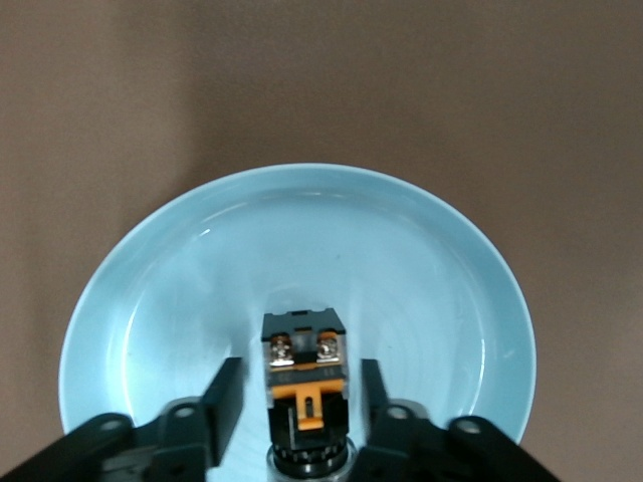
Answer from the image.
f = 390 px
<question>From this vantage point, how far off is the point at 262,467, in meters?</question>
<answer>I'd estimate 0.17m.</answer>
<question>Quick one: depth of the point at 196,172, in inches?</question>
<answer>The depth is 6in.</answer>
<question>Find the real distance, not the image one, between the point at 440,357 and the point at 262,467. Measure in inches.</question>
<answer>Straight line: 4in.</answer>
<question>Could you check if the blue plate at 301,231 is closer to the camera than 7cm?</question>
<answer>No.</answer>
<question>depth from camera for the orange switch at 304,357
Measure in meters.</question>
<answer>0.13m, roughly.</answer>
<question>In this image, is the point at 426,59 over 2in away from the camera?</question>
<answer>Yes.</answer>
